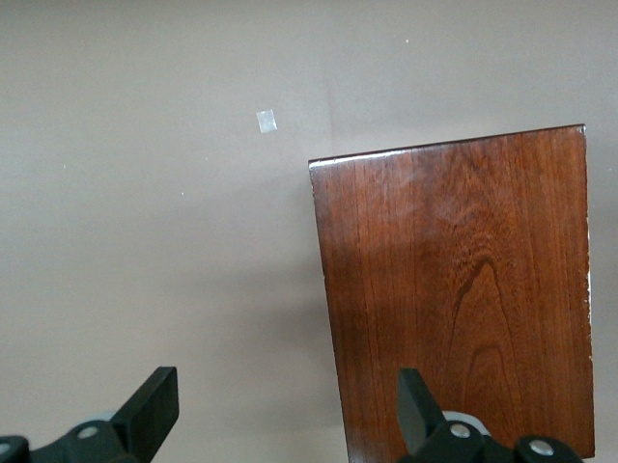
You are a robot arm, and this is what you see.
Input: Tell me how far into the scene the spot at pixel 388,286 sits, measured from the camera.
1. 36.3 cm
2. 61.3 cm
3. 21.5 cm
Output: 1. 36.3 cm
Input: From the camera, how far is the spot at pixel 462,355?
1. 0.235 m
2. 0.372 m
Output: 2. 0.372 m
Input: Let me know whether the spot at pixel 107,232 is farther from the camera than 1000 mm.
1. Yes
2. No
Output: 2. No
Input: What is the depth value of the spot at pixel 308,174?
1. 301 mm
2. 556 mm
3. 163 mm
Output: 2. 556 mm
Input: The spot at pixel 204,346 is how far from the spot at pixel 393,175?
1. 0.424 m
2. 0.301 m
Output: 1. 0.424 m
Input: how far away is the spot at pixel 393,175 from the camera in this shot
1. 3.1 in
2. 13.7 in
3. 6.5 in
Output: 2. 13.7 in
